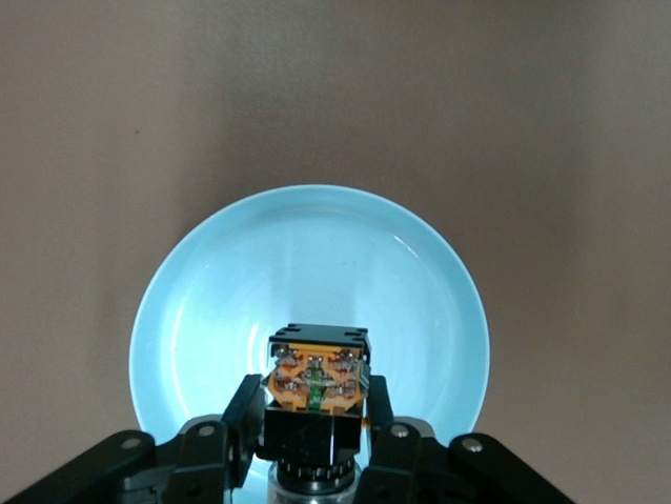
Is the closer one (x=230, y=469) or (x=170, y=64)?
(x=230, y=469)

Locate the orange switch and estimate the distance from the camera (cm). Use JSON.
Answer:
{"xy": [318, 377], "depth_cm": 13.5}

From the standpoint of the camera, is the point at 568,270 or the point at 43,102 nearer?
the point at 43,102

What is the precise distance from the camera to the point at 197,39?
21.0cm

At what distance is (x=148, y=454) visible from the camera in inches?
4.20

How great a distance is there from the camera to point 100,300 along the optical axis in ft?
0.704

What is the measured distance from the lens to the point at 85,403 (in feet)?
0.714

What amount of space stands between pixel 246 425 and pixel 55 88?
0.631ft

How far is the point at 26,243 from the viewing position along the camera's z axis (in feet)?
0.685

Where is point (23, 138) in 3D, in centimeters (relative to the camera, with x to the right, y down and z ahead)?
(-15.7, -5.7, 20.5)

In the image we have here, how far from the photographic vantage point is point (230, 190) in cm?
21.7

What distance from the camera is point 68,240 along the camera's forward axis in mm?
211

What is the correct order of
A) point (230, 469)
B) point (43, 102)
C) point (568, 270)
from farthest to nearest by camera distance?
point (568, 270) > point (43, 102) > point (230, 469)

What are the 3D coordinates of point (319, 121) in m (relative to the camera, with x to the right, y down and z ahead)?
(-0.009, -0.070, 0.220)

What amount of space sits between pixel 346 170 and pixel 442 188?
0.055m

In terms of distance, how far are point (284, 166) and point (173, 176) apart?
0.191 ft

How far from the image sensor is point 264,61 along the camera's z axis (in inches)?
8.45

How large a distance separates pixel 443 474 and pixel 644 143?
241mm
